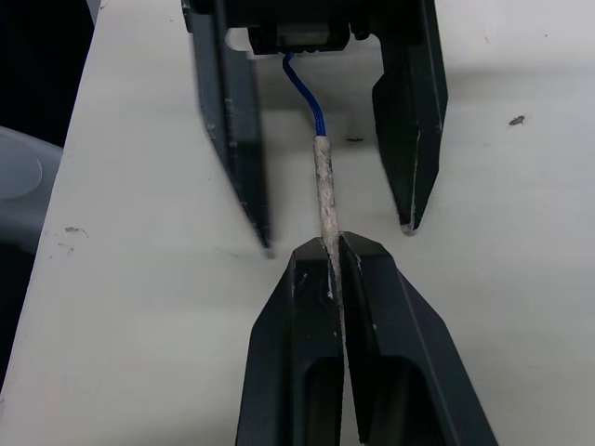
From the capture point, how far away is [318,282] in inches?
2.77

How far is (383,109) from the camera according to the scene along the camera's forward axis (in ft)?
0.38

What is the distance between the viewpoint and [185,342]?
9.8 cm

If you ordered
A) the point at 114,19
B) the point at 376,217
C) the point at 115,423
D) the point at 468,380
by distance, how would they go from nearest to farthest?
the point at 468,380, the point at 115,423, the point at 376,217, the point at 114,19

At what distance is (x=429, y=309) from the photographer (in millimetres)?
69

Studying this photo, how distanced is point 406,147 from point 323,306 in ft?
0.19

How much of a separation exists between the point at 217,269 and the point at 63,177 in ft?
0.20

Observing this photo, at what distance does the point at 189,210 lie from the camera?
11.5 cm

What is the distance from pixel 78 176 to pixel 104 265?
34mm

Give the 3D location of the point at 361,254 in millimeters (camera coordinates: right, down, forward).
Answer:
(14, 7, 80)

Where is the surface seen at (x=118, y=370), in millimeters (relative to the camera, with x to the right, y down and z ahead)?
(-47, 39, 95)

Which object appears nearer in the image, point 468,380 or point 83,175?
point 468,380

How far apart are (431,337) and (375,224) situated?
5.1 centimetres

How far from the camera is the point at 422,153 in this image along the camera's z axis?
0.331 ft

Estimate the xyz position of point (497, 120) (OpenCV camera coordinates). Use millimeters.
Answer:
(73, -36, 132)

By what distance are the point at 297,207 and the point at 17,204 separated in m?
0.27

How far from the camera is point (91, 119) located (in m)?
0.13

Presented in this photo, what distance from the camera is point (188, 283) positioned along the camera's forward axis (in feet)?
0.35

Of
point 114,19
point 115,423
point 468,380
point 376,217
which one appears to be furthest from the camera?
point 114,19

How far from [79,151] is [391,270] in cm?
11.1

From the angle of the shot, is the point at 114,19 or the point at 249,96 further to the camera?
the point at 114,19

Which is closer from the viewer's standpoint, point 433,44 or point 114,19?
point 433,44

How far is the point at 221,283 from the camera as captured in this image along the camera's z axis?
0.10 metres
